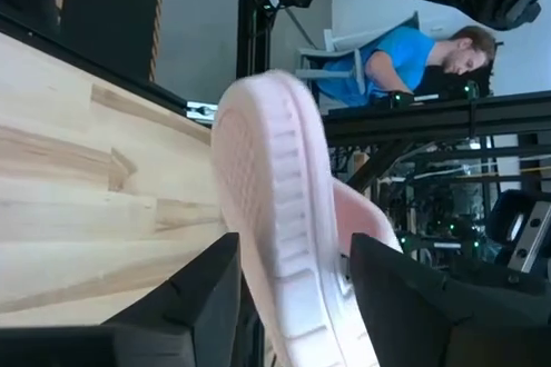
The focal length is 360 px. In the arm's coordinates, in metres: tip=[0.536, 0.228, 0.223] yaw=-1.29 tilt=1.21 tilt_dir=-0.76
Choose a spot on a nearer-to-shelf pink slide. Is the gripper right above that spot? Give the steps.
Nearer-to-shelf pink slide: at (295, 214)
Going straight down, the gripper lands at: (301, 247)
Gap right in the image ≈ -0.002 m
Gap up in the image ≈ 0.010 m
Image right, in the arm's axes = (cos(yaw), sin(yaw)) = (cos(-1.29), sin(-1.29)) = (0.277, -0.961)
Image up, in the arm's axes = (-sin(yaw), cos(yaw)) = (0.961, 0.277)
Move = gap right × image right + gap up × image up = -0.002 × (0.277, -0.961) + 0.010 × (0.961, 0.277) = (0.009, 0.005) m
New position = tip + move = (0.536, 0.228) + (0.009, 0.005) = (0.545, 0.233) m
Length of the move = √(0.009² + 0.005²) = 0.010 m
Lined up (within 0.02 m)? 0.010 < 0.02, so yes
